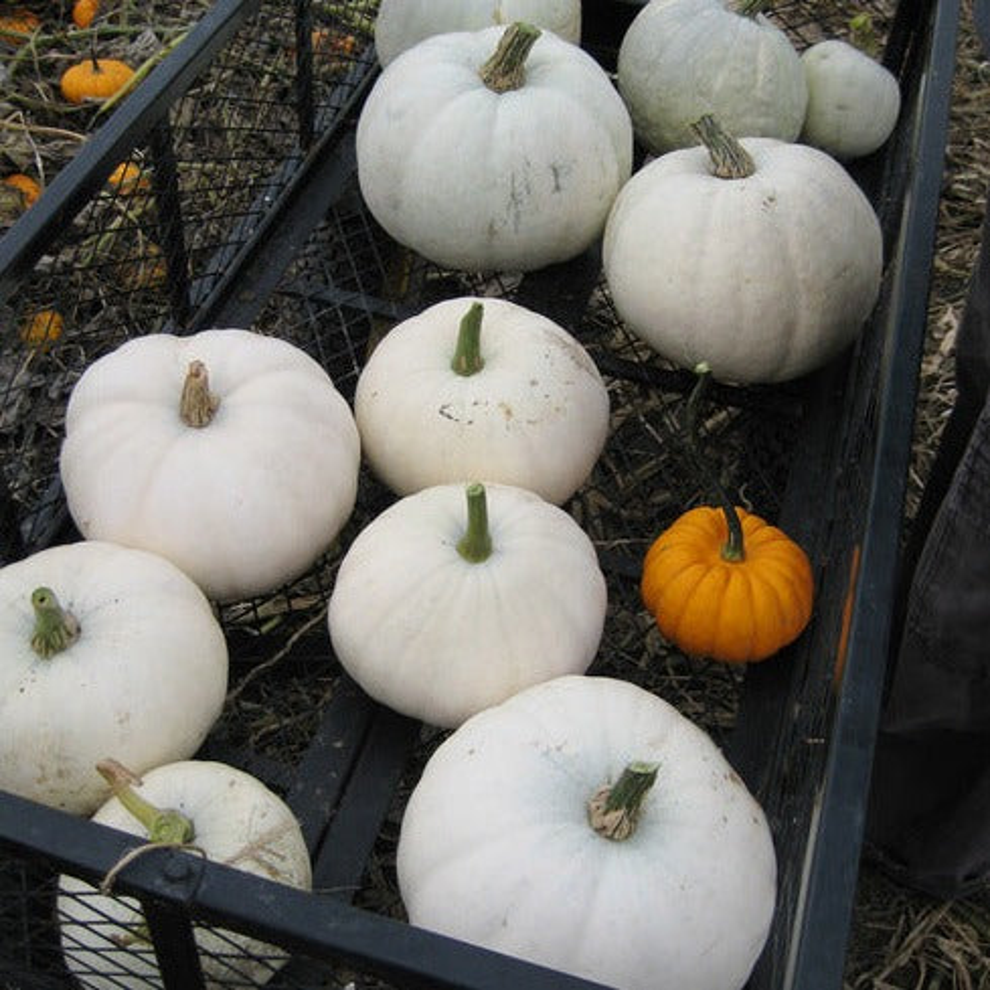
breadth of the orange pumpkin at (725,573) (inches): 4.7
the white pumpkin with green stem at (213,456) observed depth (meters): 1.453
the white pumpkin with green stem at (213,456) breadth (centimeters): 21.3
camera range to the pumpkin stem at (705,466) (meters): 1.481
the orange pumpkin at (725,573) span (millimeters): 216
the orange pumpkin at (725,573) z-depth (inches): 59.1
